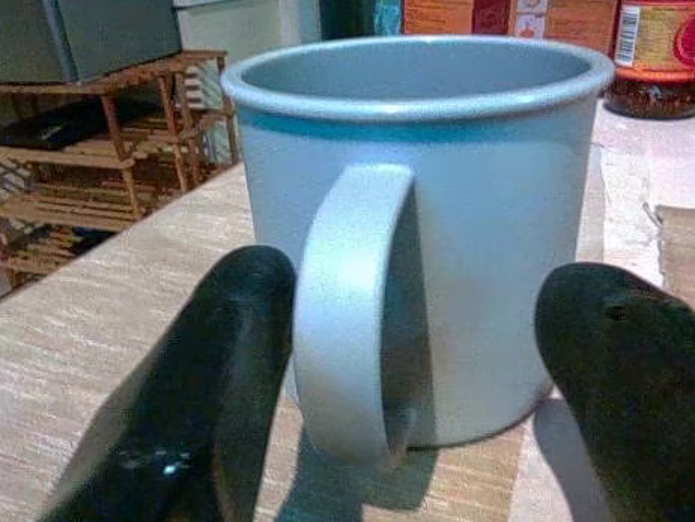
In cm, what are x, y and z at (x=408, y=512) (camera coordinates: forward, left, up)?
(12.6, -1.3, -5.1)

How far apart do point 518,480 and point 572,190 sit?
0.205ft

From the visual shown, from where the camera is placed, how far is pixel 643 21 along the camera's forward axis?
35.7cm

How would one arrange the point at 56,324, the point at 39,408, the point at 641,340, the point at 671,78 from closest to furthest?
1. the point at 641,340
2. the point at 39,408
3. the point at 56,324
4. the point at 671,78

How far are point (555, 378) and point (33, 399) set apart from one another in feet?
0.469

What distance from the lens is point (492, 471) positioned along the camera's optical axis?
0.132m

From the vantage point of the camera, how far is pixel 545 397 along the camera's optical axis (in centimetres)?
14.7

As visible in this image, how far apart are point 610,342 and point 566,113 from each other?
0.050 meters

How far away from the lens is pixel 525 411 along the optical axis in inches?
5.58

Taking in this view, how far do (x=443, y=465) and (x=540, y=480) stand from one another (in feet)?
0.068

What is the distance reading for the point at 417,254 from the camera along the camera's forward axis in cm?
10.9

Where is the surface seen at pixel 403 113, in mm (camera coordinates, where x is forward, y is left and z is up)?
(99, -9, 24)

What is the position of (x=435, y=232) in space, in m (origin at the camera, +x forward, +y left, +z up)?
(0.108, -0.016, 0.005)

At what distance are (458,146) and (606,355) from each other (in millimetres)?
42

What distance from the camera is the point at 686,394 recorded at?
64mm

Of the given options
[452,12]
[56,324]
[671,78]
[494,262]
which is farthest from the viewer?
[452,12]

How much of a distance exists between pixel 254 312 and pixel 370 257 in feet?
0.066

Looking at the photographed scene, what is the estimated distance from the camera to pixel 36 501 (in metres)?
0.142

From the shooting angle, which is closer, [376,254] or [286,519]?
[376,254]

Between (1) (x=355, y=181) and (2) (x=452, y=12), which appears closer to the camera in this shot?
(1) (x=355, y=181)

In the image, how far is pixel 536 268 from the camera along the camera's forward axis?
0.122 meters

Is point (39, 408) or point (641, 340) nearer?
point (641, 340)

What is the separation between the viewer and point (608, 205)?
0.846ft
